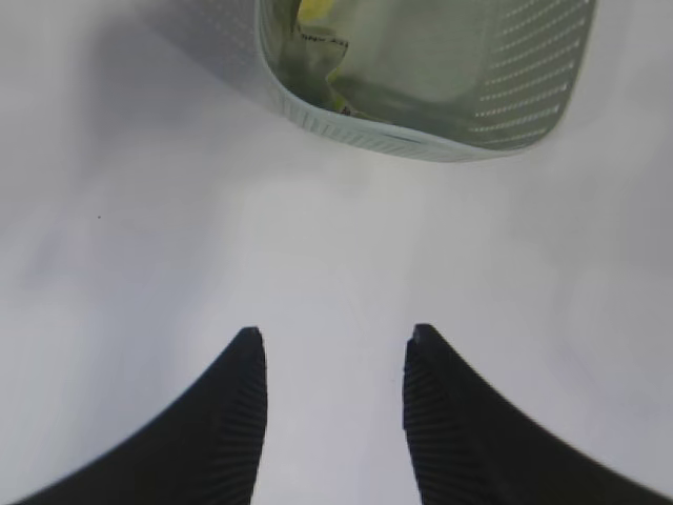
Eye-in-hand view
What's the distance from my viewpoint to the basket at pixel (421, 136)? No need to be exact. Tell me briefly.
=> Estimated at 226 mm.
For the spot at pixel (463, 410) and the spot at pixel (229, 247), which is farther from the camera? Answer in a sentence.
=> The spot at pixel (229, 247), it's more distant.
Who's farther from the camera here, the spot at pixel (266, 397) or the spot at pixel (527, 49)? Tell me briefly.
=> the spot at pixel (527, 49)
What's the range from the camera to the spot at pixel (441, 214)? No need to be exact. Tell me briefly.
=> Around 324 mm.
how far away is the spot at pixel (470, 223) from the camera in this shot
No need to be exact. Tell me briefly.
=> Estimated at 327 mm.
Looking at this photo, what's the depth of the spot at pixel (2, 199)? No need to be exact. Tell me briefly.
=> Around 284 mm.
